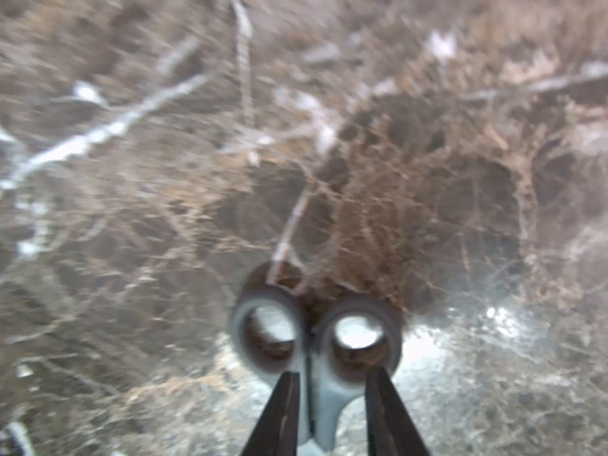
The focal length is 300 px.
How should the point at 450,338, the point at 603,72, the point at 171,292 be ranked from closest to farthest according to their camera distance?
the point at 603,72 → the point at 450,338 → the point at 171,292

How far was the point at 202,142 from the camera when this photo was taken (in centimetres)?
10.9

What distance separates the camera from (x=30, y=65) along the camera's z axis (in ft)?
0.381

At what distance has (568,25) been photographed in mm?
77

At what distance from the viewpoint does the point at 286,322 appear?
118mm

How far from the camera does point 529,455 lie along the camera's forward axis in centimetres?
11.1

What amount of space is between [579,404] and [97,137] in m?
0.201

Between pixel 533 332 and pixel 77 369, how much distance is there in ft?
0.638

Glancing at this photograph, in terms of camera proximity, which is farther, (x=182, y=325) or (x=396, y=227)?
(x=182, y=325)

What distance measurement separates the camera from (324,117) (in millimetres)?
98

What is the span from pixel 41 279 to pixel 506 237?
7.44 inches

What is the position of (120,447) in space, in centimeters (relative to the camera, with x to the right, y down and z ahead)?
(-8.9, 10.1, 15.6)

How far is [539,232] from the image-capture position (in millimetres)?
91

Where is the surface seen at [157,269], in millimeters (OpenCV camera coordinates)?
(-59, 15, 126)

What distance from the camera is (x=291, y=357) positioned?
0.116m

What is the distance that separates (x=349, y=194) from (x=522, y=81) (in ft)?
0.200

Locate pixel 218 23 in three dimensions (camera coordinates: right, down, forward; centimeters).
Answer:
(-2.8, -6.3, 9.8)

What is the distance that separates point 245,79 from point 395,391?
3.98 inches

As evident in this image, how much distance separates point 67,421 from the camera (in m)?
0.159

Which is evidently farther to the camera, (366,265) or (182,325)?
(182,325)

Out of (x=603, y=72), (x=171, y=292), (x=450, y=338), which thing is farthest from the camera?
(x=171, y=292)

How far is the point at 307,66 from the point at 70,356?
160mm

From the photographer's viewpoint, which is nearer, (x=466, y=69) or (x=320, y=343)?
(x=466, y=69)
